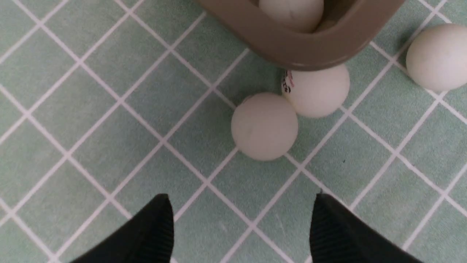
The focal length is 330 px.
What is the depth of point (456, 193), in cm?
21.3
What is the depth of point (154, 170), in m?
0.219
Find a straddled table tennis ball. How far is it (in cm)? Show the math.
Pixel: (265, 121)
Opposite edges: (264, 92), (264, 160)
Size in pixels = 160 - 92 = 68 px
Actual size ≈ 4.0 cm
Depth = focal length · actual size / size in pixels = 330 · 4.0 / 68 = 19.4 cm
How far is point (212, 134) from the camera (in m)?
0.222
